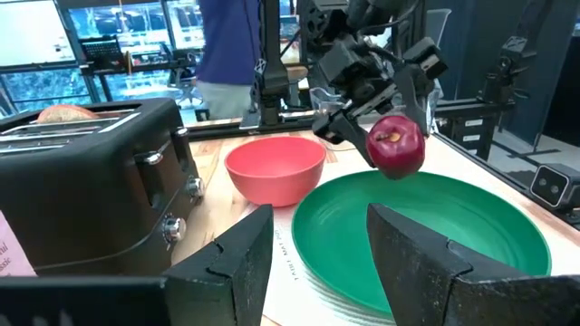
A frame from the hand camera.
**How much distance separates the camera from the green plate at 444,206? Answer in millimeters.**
396 mm.

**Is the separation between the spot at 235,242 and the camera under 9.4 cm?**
Yep.

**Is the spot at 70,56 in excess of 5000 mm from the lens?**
Nope.

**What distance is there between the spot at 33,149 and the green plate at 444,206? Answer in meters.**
0.47 m.

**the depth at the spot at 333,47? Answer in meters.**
0.35 m.

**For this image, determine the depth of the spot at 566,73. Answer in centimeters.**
260 cm.

